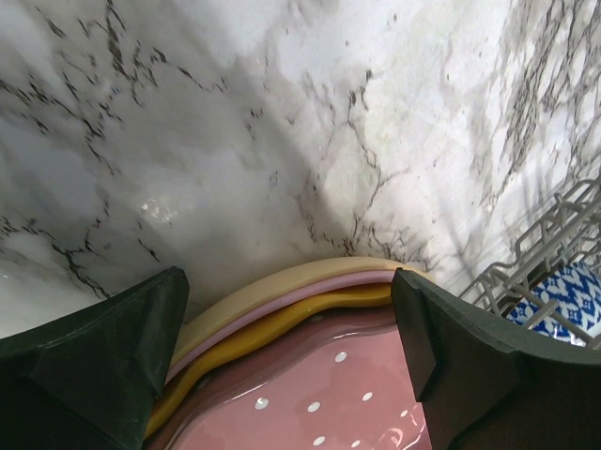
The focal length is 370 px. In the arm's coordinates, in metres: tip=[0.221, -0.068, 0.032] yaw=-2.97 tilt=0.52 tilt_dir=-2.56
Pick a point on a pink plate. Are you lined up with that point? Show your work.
Pink plate: pixel (345, 397)
Where the gripper would land: (265, 244)
Gap right in the picture ≈ 0.018 m
Gap up in the picture ≈ -0.074 m
Picture right, in the arm's axes = (cos(yaw), sin(yaw)) = (cos(-2.97), sin(-2.97)) = (-0.985, -0.171)
Picture up, in the arm's axes = (-sin(yaw), cos(yaw)) = (0.171, -0.985)
Move = gap right × picture right + gap up × picture up = 0.018 × (-0.985, -0.171) + (-0.074) × (0.171, -0.985) = (-0.030, 0.070) m
New position = tip + move = (0.221, -0.068) + (-0.030, 0.070) = (0.191, 0.002) m
Length of the move = √((-0.030)² + 0.070²) = 0.076 m
Lined up (within 0.02 m)? 0.076 ≥ 0.02, so no
